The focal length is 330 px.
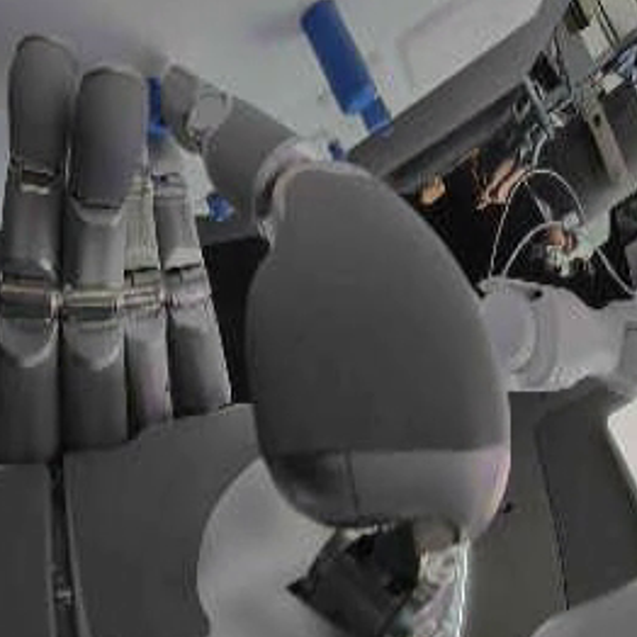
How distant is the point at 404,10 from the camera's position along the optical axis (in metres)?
0.161

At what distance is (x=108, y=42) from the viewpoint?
0.265ft

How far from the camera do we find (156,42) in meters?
0.095

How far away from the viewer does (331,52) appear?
10.6 centimetres

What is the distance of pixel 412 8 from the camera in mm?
162

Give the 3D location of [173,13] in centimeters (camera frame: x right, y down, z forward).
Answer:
(-4.9, -8.9, 8.7)

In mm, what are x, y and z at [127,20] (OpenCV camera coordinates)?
(-63, -81, 78)

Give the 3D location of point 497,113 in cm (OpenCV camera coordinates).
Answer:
(84.4, -66.5, 126.8)

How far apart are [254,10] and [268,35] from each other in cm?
2.0

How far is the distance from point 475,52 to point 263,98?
0.250 metres

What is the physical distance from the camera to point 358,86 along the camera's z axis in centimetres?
10.7

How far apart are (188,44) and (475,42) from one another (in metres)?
0.281

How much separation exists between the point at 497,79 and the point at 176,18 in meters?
0.561

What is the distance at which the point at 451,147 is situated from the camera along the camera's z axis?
4.555 feet

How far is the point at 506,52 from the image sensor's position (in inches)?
13.67

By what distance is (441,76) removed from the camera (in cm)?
29.9

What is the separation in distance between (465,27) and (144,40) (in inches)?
9.92
